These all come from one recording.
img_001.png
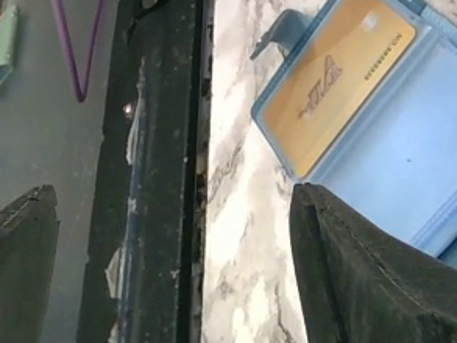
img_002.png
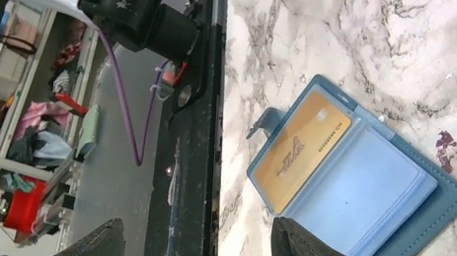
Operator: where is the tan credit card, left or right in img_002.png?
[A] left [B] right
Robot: B
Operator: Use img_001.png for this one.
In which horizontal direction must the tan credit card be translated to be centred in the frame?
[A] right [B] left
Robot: B
